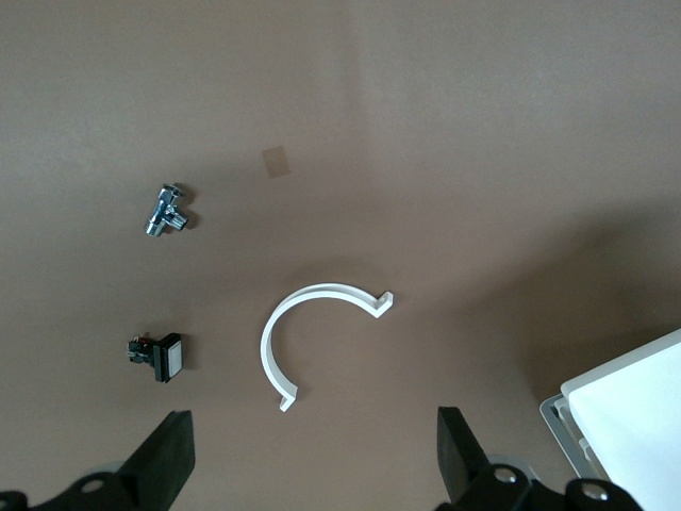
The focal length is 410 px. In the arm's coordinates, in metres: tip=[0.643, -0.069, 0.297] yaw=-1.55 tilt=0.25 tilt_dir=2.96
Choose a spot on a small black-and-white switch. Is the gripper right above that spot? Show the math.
Small black-and-white switch: at (161, 357)
Where the gripper would land: (347, 225)
Gap right in the picture ≈ -0.217 m
Gap up in the picture ≈ -0.145 m
Picture right, in the arm's axes = (cos(yaw), sin(yaw)) = (cos(-1.55), sin(-1.55)) = (0.021, -1.000)
Picture up, in the arm's axes = (-sin(yaw), cos(yaw)) = (1.000, 0.021)
Move = gap right × picture right + gap up × picture up = -0.217 × (0.021, -1.000) + (-0.145) × (1.000, 0.021) = (-0.150, 0.214) m
New position = tip + move = (0.643, -0.069) + (-0.150, 0.214) = (0.493, 0.145) m
Length of the move = √((-0.150)² + 0.214²) = 0.261 m
Lined up (within 0.02 m)? 0.261 ≥ 0.02, so no
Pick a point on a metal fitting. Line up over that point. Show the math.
Metal fitting: at (165, 209)
Where the gripper would land: (347, 225)
Gap right in the picture ≈ -0.194 m
Gap up in the picture ≈ 0.024 m
Picture right, in the arm's axes = (cos(yaw), sin(yaw)) = (cos(-1.55), sin(-1.55)) = (0.021, -1.000)
Picture up, in the arm's axes = (-sin(yaw), cos(yaw)) = (1.000, 0.021)
Move = gap right × picture right + gap up × picture up = -0.194 × (0.021, -1.000) + 0.024 × (1.000, 0.021) = (0.020, 0.195) m
New position = tip + move = (0.643, -0.069) + (0.020, 0.195) = (0.663, 0.126) m
Length of the move = √(0.020² + 0.195²) = 0.196 m
Already lined up (within 0.02 m)? 0.196 ≥ 0.02, so no
